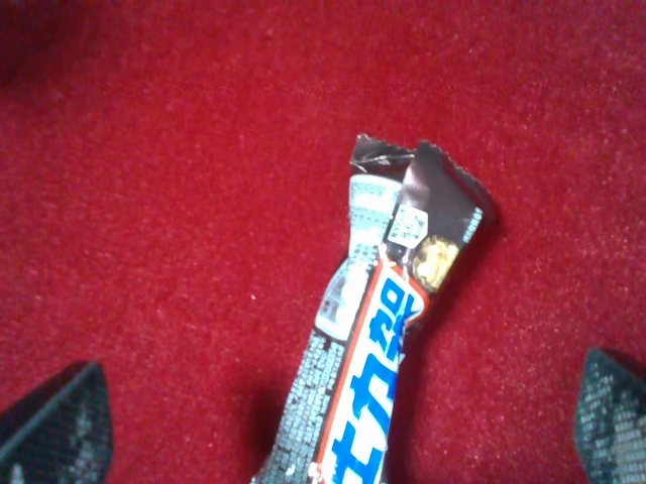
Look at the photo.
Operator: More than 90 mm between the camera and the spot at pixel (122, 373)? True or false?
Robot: True.
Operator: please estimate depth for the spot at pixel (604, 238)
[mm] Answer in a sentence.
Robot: The distance from the camera to the spot at pixel (604, 238) comes out to 180 mm.
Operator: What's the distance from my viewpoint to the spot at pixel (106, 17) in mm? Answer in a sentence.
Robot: The spot at pixel (106, 17) lies at roughly 175 mm from the camera.
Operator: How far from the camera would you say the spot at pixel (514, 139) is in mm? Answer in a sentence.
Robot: Relative to the camera, the spot at pixel (514, 139) sits at a depth of 179 mm.
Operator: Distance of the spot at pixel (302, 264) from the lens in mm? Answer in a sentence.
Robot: The spot at pixel (302, 264) is at a depth of 177 mm.
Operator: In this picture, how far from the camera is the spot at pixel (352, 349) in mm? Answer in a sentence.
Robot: The estimated depth of the spot at pixel (352, 349) from the camera is 154 mm.
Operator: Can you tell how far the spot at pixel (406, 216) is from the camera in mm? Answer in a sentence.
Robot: The range from the camera to the spot at pixel (406, 216) is 153 mm.
